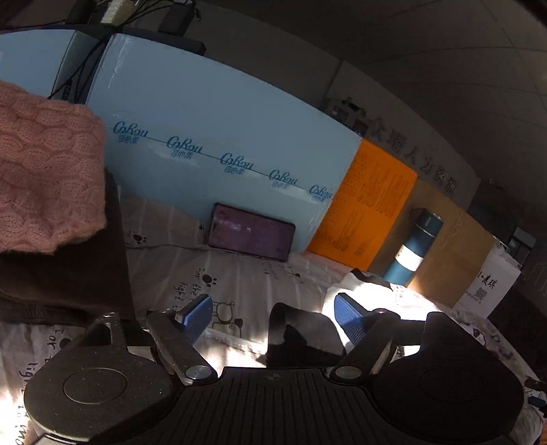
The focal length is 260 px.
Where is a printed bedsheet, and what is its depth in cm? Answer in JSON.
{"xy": [239, 274], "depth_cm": 34.8}
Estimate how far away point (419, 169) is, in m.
4.420
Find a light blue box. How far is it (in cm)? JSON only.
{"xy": [222, 120], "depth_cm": 34.4}
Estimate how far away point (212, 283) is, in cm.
30.9
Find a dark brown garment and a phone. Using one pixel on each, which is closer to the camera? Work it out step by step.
Dark brown garment: at (68, 274), depth ≈ 15.6 cm
Phone: at (251, 236), depth ≈ 43.4 cm
Depths: 15.6 < 43.4
Answer: dark brown garment
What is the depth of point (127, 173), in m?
0.326
